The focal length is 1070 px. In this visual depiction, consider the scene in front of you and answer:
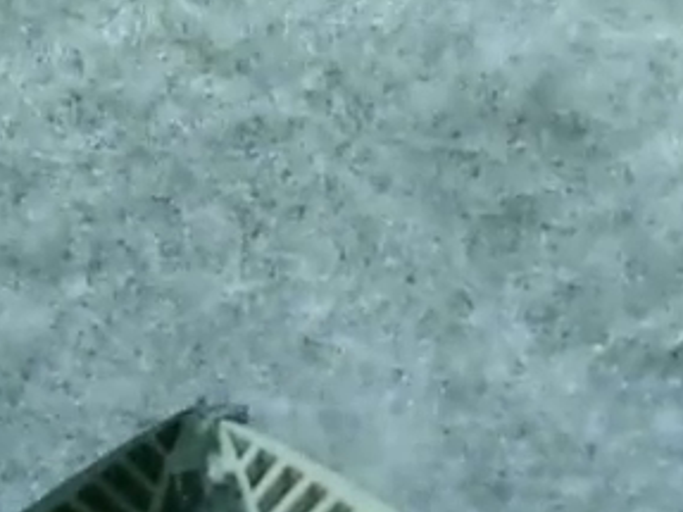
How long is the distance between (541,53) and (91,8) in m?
0.061

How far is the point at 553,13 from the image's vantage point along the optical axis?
14.6 cm

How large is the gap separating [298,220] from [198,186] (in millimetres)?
14

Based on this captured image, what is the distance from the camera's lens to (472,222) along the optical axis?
0.468 feet

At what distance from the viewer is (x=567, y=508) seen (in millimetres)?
138

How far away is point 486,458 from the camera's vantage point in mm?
139

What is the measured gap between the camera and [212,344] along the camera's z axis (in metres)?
0.140

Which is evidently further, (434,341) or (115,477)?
(434,341)

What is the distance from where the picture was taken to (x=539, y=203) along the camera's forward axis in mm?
143

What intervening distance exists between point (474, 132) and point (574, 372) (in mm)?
34

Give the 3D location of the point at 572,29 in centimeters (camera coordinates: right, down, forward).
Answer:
(3.1, -3.0, 14.6)

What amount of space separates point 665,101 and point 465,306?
38mm

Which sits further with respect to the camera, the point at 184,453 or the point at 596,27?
the point at 596,27

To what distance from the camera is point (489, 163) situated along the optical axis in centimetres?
14.4

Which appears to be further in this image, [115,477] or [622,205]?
[622,205]

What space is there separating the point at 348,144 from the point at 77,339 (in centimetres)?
4.5

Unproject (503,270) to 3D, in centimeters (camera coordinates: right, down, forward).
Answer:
(2.1, 0.2, 14.2)

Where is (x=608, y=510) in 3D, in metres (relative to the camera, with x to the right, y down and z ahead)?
(0.034, 0.032, 0.138)

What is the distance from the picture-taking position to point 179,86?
14.5cm

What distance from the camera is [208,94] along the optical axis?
0.145m
